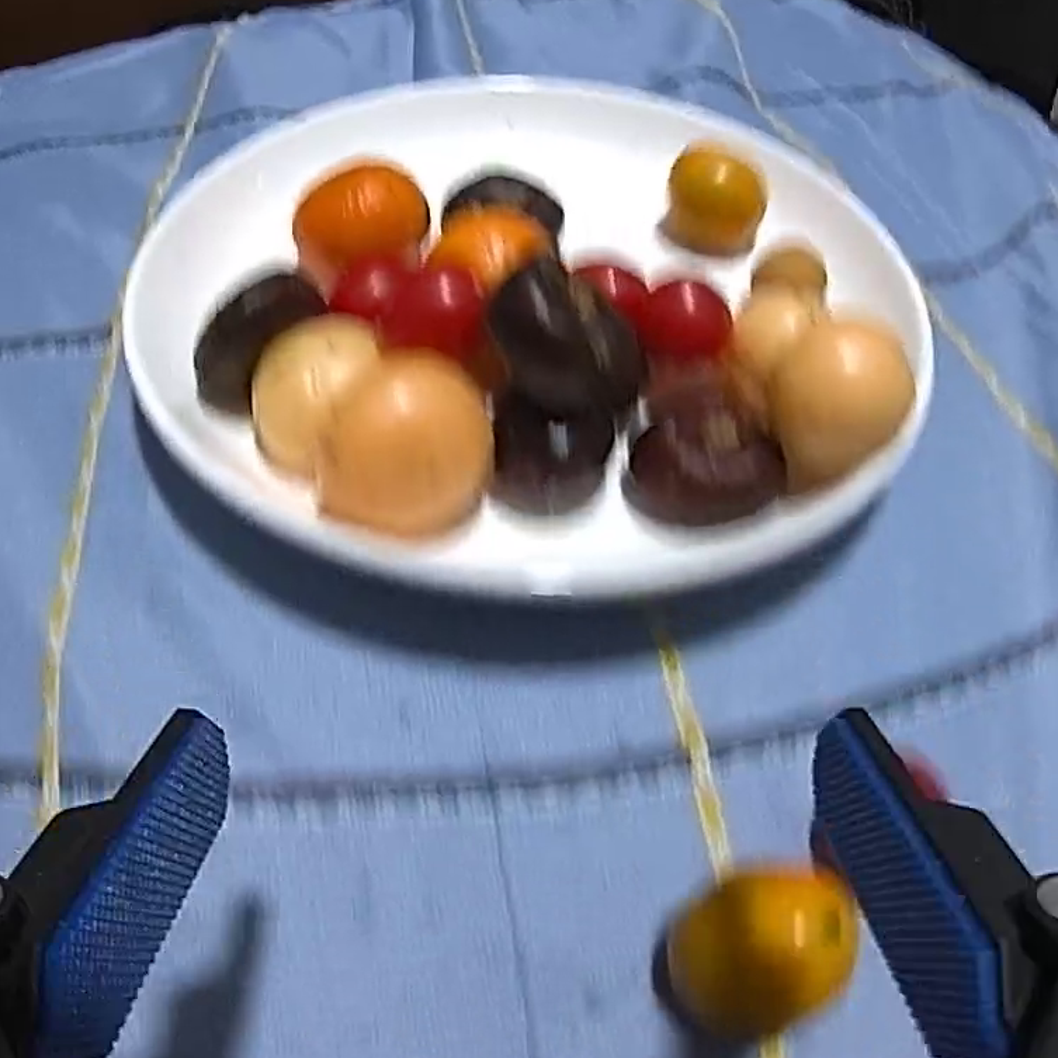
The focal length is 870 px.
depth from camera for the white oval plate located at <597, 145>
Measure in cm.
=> 34.4 cm.
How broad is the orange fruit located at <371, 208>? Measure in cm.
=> 4.4 cm.
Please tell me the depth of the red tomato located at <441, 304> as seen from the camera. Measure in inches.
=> 8.3 in.
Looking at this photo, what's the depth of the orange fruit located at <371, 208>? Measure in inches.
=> 10.3 in.
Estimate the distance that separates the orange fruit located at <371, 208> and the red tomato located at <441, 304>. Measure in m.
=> 0.073 m.
